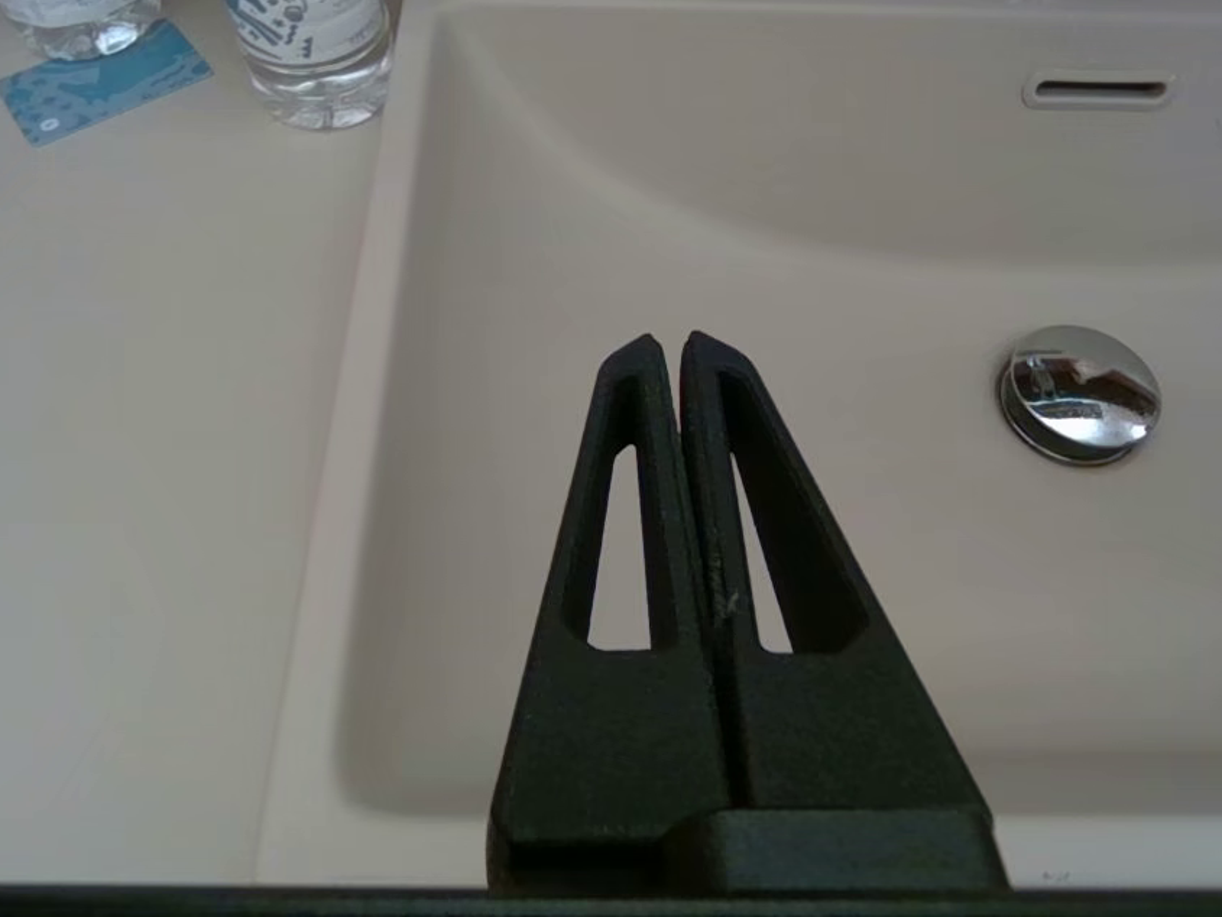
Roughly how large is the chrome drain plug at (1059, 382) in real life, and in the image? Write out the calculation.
True size ≈ 7.0 cm
Edge pixels: (1012, 347), (1141, 444)
Size in pixels = sqrt((1141 - 1012)^2 + (444 - 347)^2) = 161 px
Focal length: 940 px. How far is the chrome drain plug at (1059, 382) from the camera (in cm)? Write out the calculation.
Depth = focal length * true size / size in pixels = 940 * 7.0 / 161 = 40.9 cm
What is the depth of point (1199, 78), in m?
0.421
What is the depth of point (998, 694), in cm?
36.3
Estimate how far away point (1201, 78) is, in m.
0.421
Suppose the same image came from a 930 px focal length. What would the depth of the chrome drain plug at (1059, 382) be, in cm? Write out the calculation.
Depth = focal length * true size / size in pixels = 930 * 7.0 / 161 = 40.4 cm
